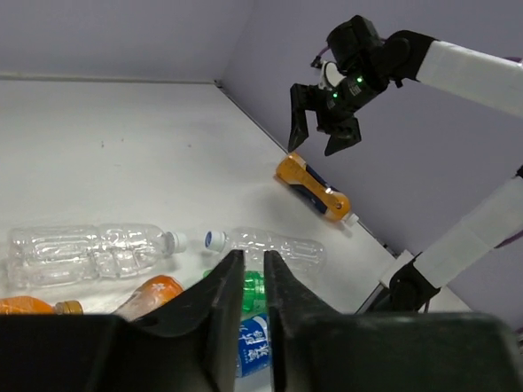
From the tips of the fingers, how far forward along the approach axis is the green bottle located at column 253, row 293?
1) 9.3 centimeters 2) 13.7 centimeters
2
